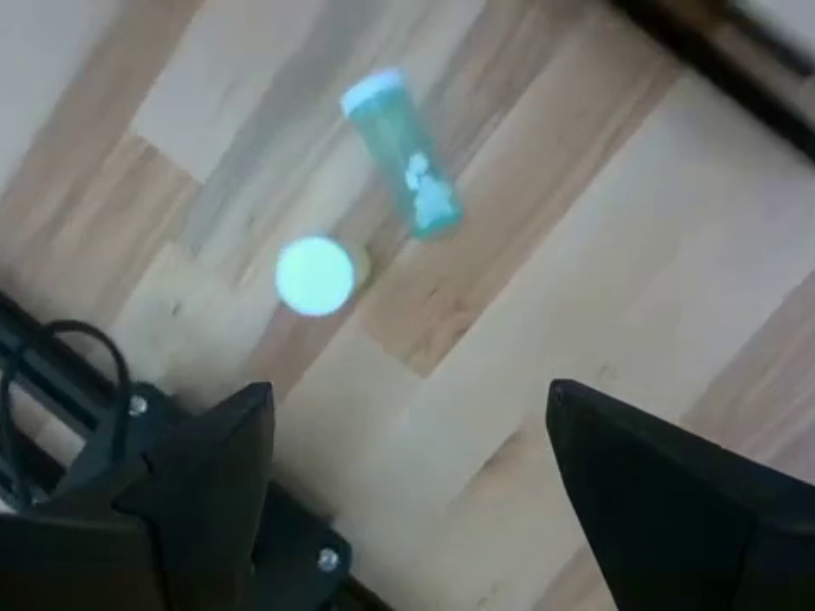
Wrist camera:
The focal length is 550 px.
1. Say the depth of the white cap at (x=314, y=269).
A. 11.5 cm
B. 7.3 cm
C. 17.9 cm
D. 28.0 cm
C. 17.9 cm
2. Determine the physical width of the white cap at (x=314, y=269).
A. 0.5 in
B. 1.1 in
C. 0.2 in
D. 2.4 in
B. 1.1 in
